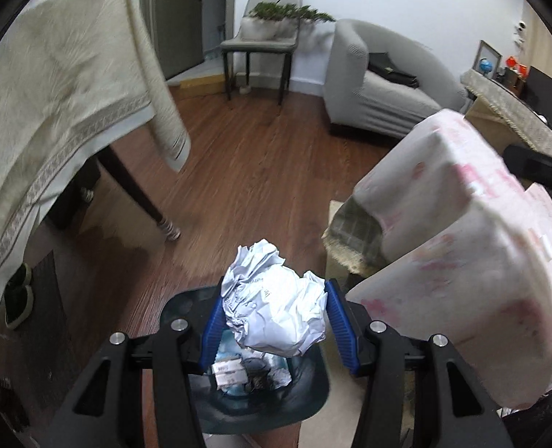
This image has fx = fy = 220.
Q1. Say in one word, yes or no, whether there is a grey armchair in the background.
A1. Yes

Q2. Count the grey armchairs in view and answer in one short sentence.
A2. There is one grey armchair.

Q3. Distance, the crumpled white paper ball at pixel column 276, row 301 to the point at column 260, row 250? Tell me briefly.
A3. ~2.9 cm

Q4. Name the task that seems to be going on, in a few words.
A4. Throwing crumpled trash into a bin

